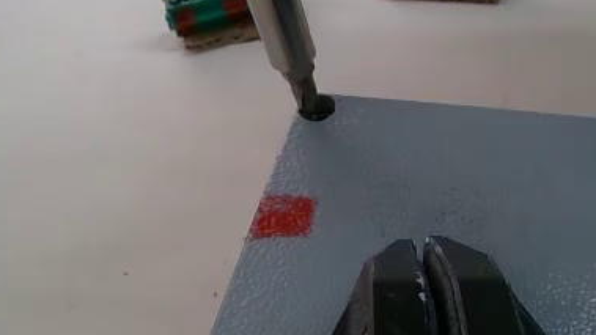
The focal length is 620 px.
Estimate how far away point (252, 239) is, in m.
0.110
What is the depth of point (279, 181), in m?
0.118
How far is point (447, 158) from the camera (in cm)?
11.7
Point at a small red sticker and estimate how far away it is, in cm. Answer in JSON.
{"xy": [285, 216], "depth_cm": 11.2}
